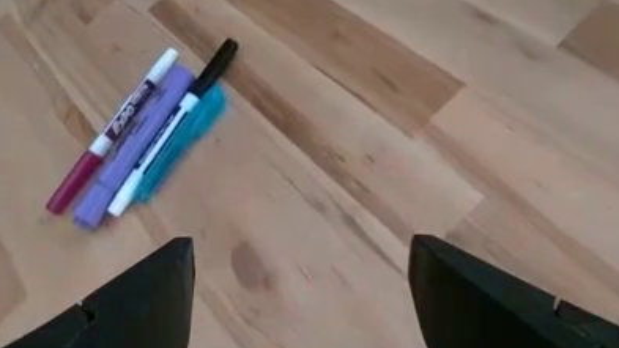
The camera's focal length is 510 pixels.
Prompt: what depth is the black cap at
Use inches.
Response: 12.7 inches

Prompt: Please tell me the depth of the spot at (205, 65) as seen from the camera. Use inches.
Response: 13.5 inches

Prompt: How far does the camera sit from the spot at (222, 257)? Use inches.
Response: 10.9 inches

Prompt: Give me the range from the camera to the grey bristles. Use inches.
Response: I can't find the grey bristles in this picture.

